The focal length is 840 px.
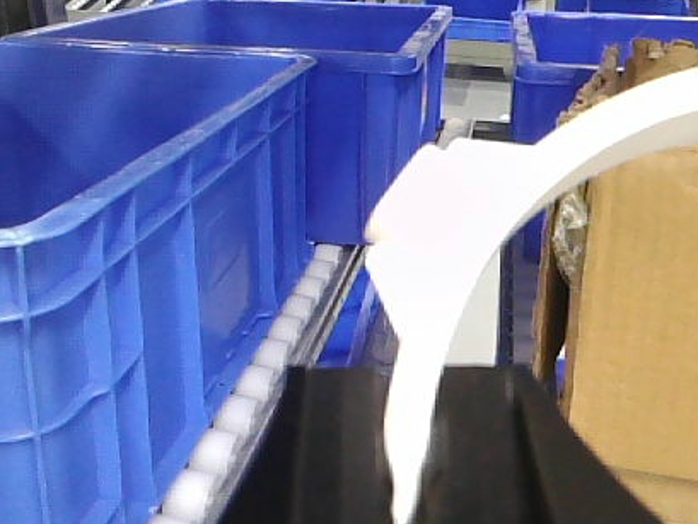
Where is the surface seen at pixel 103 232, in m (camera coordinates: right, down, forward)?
(-0.093, -0.012, 0.336)

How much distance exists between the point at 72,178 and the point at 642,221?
496mm

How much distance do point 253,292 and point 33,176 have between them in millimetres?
250

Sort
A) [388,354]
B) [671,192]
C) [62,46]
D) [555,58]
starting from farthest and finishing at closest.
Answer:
[555,58] > [62,46] > [388,354] > [671,192]

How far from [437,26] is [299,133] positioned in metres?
0.282

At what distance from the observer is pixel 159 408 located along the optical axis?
42.4 centimetres

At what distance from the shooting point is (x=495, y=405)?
10.0cm

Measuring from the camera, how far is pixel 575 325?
0.383m

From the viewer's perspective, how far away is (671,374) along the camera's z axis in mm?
375

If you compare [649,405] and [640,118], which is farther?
[649,405]

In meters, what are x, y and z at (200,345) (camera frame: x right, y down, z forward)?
(-0.079, 0.044, 0.474)

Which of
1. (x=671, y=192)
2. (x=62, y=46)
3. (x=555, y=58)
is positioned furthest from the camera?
(x=555, y=58)

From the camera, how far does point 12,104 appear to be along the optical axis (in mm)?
673

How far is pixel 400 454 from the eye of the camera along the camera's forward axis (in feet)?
0.311

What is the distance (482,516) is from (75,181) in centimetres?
67.2

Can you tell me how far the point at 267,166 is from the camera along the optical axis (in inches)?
21.77

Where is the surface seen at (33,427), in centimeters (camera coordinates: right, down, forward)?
(-11.3, 5.9, 32.6)

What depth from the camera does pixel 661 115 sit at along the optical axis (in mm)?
101

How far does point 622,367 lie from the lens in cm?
38.1

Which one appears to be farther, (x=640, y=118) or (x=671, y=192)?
(x=671, y=192)

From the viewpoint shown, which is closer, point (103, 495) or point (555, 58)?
point (103, 495)

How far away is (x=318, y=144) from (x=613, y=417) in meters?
0.362

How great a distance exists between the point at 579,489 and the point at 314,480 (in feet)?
0.085
